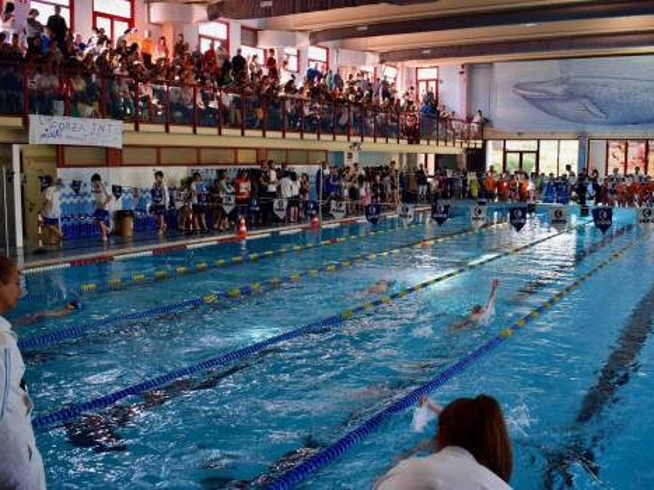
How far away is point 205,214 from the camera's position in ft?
58.5

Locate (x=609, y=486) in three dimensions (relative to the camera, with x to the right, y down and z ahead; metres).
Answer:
(1.78, 1.52, 4.82)

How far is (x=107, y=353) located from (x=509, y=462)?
6.46 meters

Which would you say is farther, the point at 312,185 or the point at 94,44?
the point at 312,185

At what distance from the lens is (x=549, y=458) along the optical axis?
521cm

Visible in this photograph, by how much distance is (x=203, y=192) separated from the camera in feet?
58.2

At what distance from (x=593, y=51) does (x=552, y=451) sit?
27.4 metres

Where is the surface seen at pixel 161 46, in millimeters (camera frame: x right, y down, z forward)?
(-4255, -5102, 19715)

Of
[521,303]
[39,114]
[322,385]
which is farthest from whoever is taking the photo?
[39,114]

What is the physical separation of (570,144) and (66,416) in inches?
1258

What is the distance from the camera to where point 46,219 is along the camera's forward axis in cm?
1390

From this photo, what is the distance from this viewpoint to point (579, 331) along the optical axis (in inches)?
343

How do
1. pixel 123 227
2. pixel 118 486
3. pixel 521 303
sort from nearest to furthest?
pixel 118 486 → pixel 521 303 → pixel 123 227

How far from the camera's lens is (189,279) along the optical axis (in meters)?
11.6

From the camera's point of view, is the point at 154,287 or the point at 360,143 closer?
the point at 154,287

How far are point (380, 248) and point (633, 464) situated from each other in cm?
1044

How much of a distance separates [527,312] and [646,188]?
61.6ft

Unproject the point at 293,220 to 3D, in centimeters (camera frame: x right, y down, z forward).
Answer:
(-87, -63, 1974)

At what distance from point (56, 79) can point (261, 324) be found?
7525 millimetres

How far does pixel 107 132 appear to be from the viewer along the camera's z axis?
14684 millimetres

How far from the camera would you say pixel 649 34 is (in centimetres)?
2798

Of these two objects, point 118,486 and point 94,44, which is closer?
point 118,486

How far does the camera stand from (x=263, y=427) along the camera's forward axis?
571 cm
